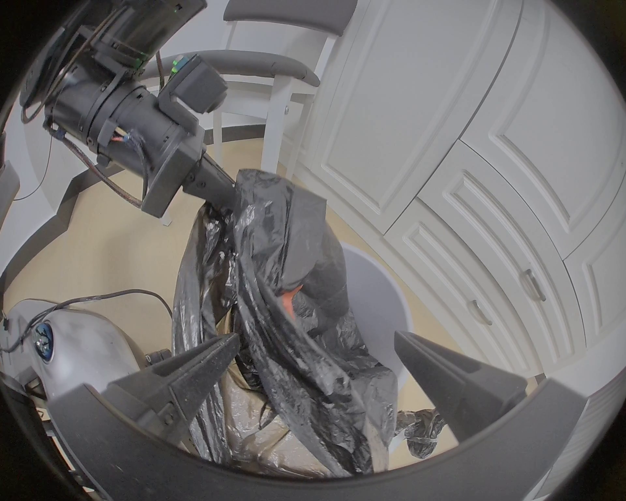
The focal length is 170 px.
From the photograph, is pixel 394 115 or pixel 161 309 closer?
pixel 161 309

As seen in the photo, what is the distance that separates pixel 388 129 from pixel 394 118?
3.5 cm

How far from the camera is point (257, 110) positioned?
20.3cm

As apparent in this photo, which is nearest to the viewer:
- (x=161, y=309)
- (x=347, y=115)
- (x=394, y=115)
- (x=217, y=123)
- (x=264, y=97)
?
(x=264, y=97)

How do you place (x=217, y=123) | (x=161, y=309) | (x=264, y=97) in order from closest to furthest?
1. (x=264, y=97)
2. (x=161, y=309)
3. (x=217, y=123)

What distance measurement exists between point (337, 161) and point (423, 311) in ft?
2.006

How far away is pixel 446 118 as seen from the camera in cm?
26.4

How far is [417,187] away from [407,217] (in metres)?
0.092

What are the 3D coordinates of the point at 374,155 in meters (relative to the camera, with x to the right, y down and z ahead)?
(0.184, -0.286, 0.448)

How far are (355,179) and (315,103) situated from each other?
12.93 inches

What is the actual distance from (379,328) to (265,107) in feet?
1.232

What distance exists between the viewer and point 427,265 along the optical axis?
46.2 cm

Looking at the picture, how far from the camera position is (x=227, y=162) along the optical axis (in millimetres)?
712

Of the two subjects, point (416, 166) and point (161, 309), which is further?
point (416, 166)

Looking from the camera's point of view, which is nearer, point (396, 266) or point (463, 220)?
point (463, 220)

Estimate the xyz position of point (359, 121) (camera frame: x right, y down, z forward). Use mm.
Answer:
(140, -395, 428)

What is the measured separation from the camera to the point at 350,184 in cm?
56.2

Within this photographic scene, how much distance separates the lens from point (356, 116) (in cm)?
42.6

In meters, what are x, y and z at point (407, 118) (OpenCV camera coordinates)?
(0.241, -0.340, 0.331)

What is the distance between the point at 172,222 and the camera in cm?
44.5

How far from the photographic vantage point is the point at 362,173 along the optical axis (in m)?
0.508

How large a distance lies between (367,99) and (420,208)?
34.9 cm

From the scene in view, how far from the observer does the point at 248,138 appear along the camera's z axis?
922mm
